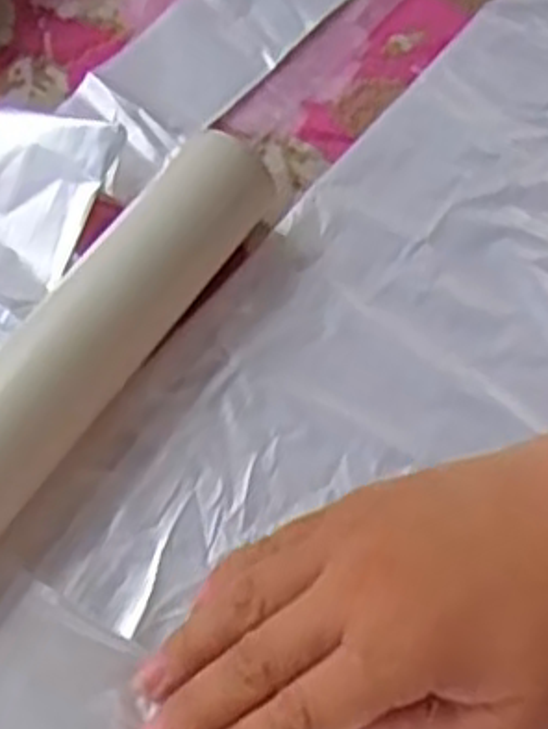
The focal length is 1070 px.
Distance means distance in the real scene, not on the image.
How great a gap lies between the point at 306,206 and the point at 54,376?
12.1 centimetres

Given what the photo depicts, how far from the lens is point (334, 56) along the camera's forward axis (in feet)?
1.497

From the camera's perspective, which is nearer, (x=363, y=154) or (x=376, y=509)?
(x=376, y=509)

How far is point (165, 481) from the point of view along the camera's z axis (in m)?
0.359

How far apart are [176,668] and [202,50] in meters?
0.258

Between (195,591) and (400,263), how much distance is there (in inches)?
5.77

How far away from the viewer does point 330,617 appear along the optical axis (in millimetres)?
298

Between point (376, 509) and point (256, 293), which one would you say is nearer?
point (376, 509)

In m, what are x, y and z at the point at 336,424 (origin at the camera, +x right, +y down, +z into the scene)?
(0.021, 0.021, 0.375)

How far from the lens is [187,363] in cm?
38.1

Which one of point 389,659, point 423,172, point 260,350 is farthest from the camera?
point 423,172

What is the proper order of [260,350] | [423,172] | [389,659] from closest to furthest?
1. [389,659]
2. [260,350]
3. [423,172]

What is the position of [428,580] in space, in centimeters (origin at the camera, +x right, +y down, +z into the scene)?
(4.2, 5.9, 29.4)

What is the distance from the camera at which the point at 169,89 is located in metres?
0.437

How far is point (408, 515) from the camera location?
30.8cm

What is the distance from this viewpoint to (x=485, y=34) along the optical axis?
45.9cm

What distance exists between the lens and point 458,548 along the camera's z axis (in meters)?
0.298

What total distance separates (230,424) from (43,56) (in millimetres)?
188

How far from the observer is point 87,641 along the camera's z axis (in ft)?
1.064

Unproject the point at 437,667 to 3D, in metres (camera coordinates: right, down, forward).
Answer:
(0.044, 0.081, 0.290)

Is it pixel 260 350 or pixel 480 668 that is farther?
pixel 260 350

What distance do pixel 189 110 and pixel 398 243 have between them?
10.3cm

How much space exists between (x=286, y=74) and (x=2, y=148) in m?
0.123
